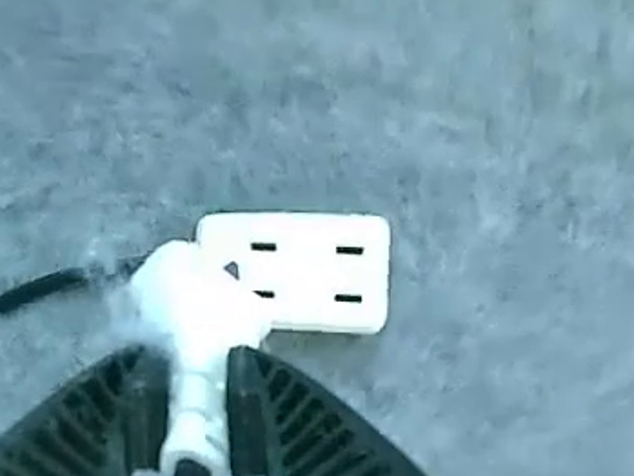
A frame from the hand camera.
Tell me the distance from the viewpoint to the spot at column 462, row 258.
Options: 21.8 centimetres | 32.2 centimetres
21.8 centimetres
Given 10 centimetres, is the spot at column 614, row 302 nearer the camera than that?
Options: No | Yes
No
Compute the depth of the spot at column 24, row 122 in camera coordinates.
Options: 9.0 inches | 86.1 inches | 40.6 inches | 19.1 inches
9.0 inches
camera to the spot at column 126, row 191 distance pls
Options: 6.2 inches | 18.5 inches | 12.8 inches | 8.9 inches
8.9 inches
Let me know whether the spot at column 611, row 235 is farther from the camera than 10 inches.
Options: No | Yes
No
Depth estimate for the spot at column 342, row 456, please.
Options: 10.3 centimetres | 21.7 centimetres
10.3 centimetres
